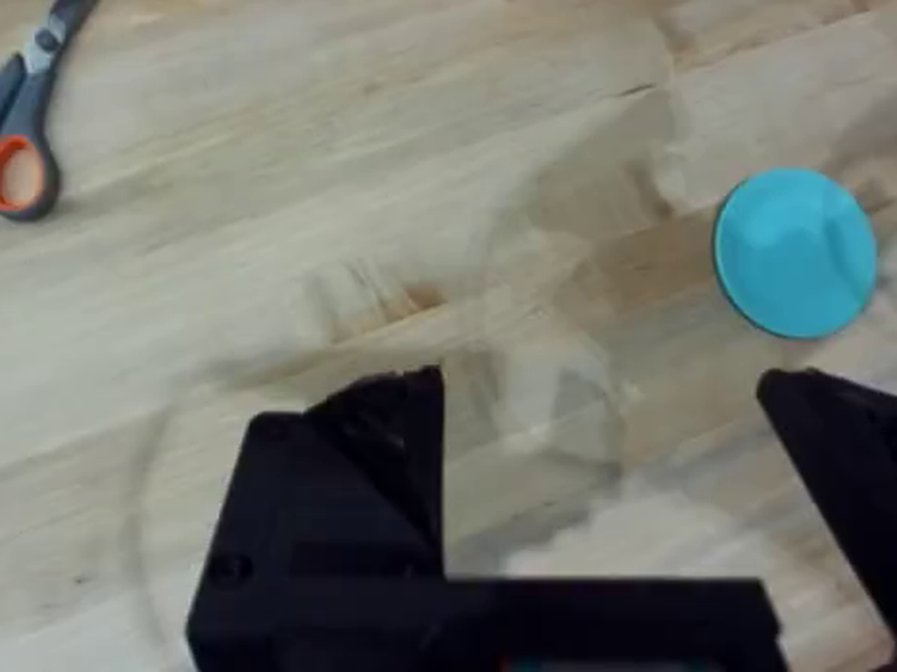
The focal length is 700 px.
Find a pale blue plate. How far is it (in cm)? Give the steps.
Position in the image: (792, 233)
Edges: (796, 169), (796, 336)
Size in the image = 336 − 169 = 167 px
True size ≈ 11.3 cm
Distance = focal length × true size / size in the image = 700 × 11.3 / 167 = 47.4 cm
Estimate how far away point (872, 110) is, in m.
0.49
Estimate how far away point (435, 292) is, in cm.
43.6
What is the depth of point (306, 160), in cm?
43.5
